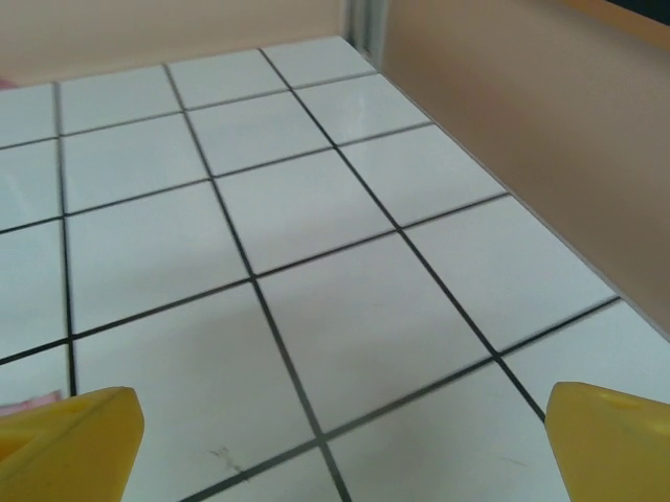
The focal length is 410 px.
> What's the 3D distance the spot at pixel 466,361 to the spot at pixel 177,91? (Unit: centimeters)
34.2 centimeters or so.
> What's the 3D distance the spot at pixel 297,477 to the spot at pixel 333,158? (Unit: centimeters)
22.5 centimeters or so.
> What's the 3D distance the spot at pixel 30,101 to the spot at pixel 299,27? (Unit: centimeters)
28.8 centimeters or so.
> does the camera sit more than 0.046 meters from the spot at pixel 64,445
Yes
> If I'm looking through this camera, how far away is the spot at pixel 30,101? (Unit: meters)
The spot at pixel 30,101 sits about 0.363 meters away.
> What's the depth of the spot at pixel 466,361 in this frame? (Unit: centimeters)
It's roughly 21.2 centimeters from the lens.
